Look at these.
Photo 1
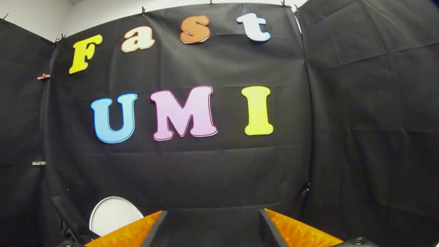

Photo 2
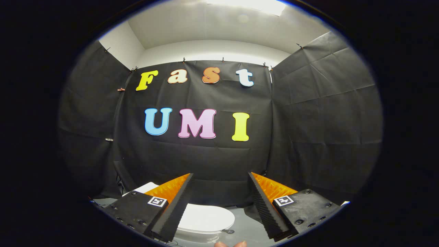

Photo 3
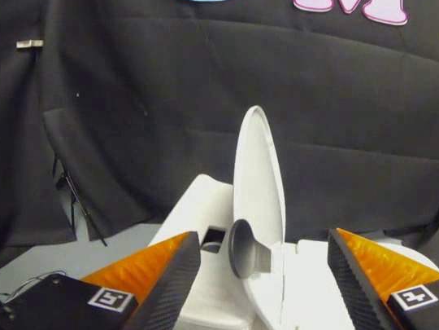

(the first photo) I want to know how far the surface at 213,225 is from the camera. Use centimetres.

99.2

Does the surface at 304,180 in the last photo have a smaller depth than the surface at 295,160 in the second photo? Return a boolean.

false

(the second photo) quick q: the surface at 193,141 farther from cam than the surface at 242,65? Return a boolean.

false

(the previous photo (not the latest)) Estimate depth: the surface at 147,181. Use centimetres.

90.4

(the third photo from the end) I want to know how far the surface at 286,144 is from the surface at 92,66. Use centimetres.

141.7

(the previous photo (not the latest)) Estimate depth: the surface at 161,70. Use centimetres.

109.9

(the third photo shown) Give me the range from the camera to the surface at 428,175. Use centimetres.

83.1

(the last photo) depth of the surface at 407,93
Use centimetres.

66.7

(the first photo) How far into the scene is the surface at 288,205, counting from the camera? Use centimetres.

101.3

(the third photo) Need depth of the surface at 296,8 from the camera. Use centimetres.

61.0

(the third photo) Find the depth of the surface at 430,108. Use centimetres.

66.9

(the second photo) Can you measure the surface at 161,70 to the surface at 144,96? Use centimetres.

44.7

